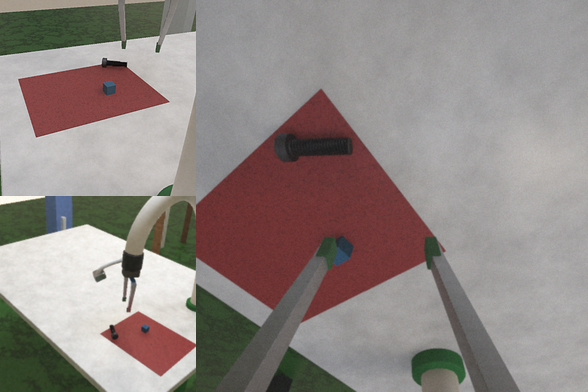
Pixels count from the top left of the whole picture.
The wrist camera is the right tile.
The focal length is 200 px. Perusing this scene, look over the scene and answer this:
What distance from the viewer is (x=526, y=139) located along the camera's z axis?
18.5cm

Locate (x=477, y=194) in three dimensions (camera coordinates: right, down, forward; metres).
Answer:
(0.089, -0.002, 0.211)

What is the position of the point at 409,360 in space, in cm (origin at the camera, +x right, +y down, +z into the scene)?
(3.2, 29.1, 35.6)

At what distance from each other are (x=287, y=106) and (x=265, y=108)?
0.02m

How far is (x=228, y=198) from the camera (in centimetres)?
22.0

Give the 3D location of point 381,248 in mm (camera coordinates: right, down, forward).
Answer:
(-13, 64, 244)

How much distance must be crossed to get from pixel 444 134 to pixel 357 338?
341 mm

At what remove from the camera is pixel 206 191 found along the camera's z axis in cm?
21.9

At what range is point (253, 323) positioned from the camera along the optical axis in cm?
164.1

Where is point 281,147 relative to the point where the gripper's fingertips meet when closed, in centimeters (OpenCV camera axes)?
(-8.4, -7.5, 2.3)

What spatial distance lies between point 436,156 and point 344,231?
132mm

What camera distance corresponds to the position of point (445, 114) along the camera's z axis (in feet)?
0.58

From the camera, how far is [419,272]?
10.32 inches

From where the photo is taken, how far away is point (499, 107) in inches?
6.86

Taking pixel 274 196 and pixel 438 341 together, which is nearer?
pixel 274 196

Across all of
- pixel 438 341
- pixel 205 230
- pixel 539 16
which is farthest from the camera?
pixel 438 341

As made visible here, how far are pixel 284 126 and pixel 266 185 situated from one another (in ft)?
0.22

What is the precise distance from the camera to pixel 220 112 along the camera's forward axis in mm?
182

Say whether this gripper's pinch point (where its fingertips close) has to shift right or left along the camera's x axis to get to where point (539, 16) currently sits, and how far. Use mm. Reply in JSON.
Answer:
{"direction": "right", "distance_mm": 116}

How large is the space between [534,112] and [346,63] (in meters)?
0.16

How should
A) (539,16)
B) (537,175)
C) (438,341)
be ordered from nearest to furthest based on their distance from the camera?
1. (539,16)
2. (537,175)
3. (438,341)

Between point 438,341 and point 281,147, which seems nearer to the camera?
point 281,147

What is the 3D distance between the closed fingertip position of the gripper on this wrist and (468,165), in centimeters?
11.8

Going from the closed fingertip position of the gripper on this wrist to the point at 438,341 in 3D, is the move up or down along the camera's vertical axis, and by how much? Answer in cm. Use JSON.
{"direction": "down", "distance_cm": 20.1}

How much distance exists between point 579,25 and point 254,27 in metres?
0.24

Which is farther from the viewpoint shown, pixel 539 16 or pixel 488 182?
pixel 488 182

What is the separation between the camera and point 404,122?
0.596ft
